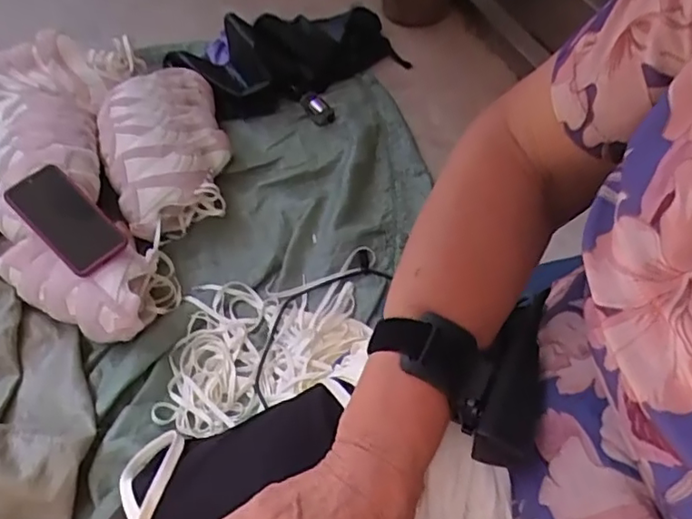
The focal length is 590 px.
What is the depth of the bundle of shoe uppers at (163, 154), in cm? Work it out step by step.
Endpoints: (169, 68), (169, 238)
Actual span ≈ 29.3 cm
Span in pixels = 238 - 68 = 170 px
Distance from the camera = focal length * actual span / span in pixels = 590 * 29.3 / 170 = 101.7 cm
